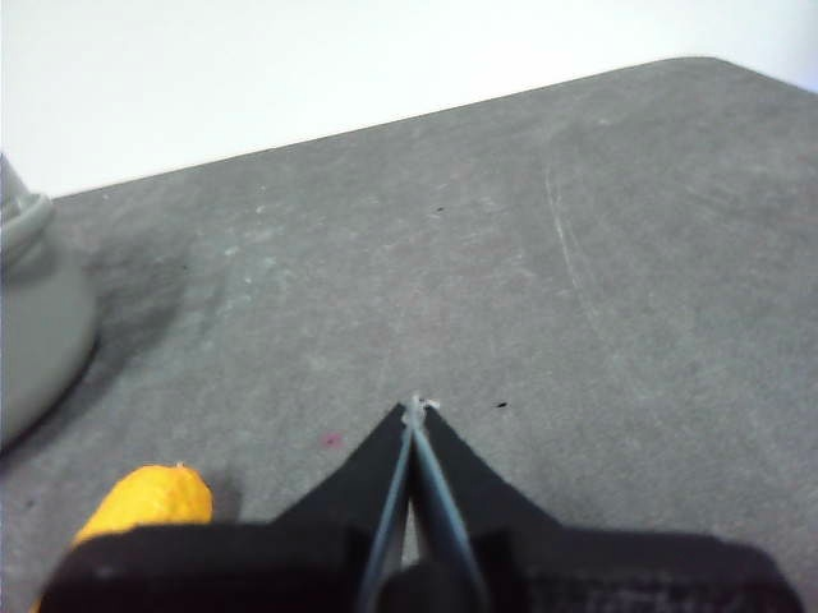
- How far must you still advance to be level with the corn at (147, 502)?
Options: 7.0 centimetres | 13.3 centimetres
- 7.0 centimetres
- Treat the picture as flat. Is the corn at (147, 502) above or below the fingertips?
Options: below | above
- below
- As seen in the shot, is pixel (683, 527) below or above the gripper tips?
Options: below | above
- below
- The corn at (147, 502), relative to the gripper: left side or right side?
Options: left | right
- left
